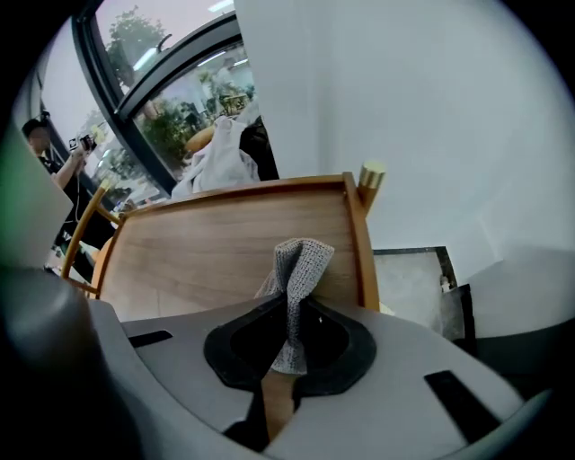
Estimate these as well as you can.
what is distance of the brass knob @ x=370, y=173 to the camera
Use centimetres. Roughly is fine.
Around 11 centimetres.
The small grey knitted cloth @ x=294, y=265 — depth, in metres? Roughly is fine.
It's roughly 0.11 metres from the lens.
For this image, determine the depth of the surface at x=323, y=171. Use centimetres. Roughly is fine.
Looks like 33 centimetres.
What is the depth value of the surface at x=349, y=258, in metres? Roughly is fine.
Roughly 0.12 metres.
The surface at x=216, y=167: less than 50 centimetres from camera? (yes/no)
yes
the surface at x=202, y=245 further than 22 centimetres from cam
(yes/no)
no
